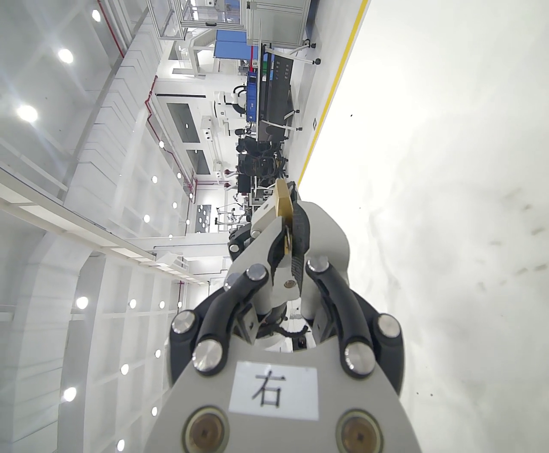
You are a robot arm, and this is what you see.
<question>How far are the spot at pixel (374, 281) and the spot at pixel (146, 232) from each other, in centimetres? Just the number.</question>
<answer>627.3</answer>
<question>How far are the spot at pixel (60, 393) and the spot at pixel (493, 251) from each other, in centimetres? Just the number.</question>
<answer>553.1</answer>
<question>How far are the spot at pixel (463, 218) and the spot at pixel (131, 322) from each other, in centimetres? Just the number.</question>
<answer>654.9</answer>
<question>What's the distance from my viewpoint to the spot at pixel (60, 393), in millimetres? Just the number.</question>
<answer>3000</answer>
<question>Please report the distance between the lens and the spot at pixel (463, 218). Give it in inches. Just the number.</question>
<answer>7.1</answer>
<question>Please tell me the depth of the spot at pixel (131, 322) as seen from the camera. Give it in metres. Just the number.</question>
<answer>4.930</answer>
